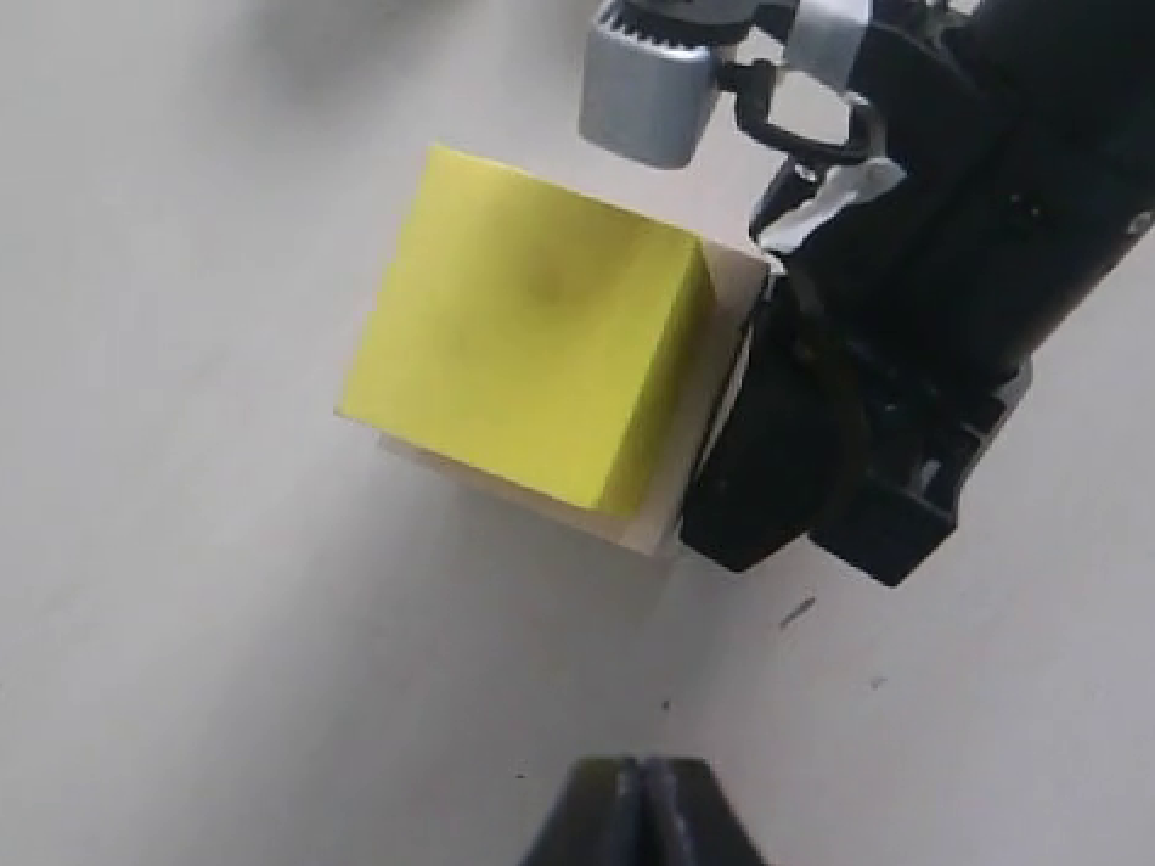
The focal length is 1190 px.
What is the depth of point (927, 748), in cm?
36.9
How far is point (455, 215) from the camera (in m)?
0.244
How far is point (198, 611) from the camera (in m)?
0.398
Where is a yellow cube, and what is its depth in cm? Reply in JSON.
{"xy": [543, 310], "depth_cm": 24.2}
